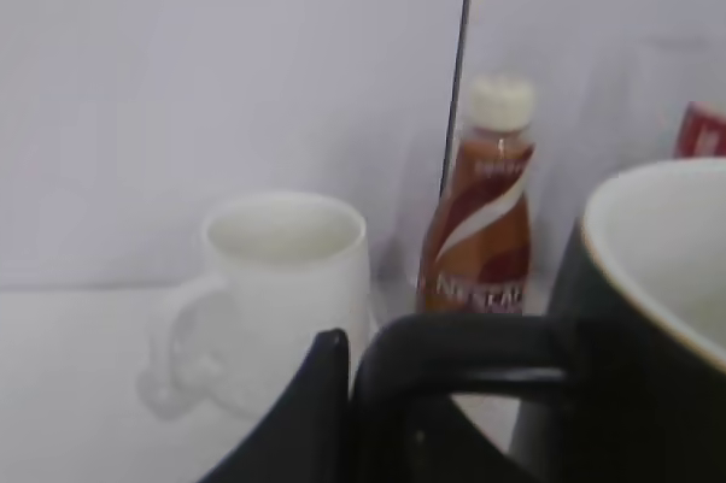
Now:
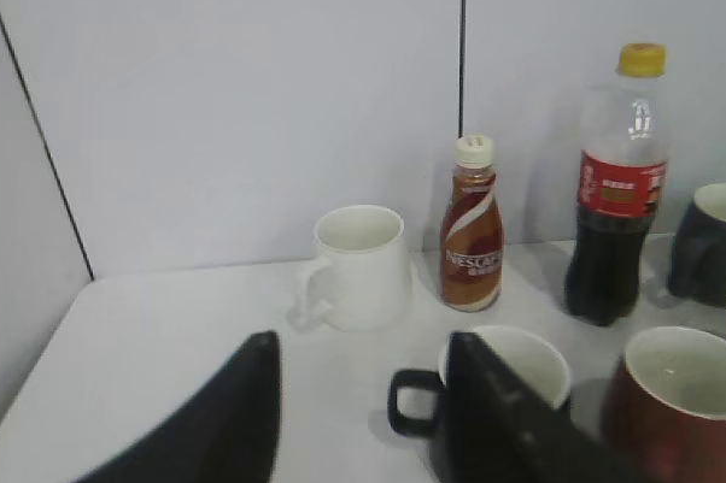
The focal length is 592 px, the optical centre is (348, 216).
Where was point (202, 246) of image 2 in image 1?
[9, 249]
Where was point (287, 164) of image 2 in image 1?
[167, 115]
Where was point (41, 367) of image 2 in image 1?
out of view
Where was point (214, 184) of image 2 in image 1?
[32, 141]
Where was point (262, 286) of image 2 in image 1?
[107, 323]
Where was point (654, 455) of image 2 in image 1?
out of view
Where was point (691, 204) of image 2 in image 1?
out of view
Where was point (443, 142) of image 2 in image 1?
[428, 103]
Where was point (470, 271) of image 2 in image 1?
[478, 313]
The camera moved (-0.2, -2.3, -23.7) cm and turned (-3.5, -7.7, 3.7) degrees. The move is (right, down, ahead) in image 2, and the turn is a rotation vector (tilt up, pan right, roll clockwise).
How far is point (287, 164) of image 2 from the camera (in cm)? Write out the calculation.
Same point in image 1: (167, 115)
Lens distortion: small
With the camera's turn undone = (167, 115) rotated by (3.5, 7.7, -3.7) degrees = (242, 90)
Parallax in y = 90 - 164 = -74 px
Pixels from centre = 90 - 216 = -126 px
Depth = (focal length * move down - pixels from centre * move ahead) / parallax = (592 * (-2.3) - (-126) * (-23.7)) / (-74) = (-1361.6 - 2986.2) / (-74) = -4347.8 / (-74) = 58.8 cm
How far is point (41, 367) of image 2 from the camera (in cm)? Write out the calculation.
Same point in image 1: out of view, so can't triangulate
Depth by eye: about 52.7 cm
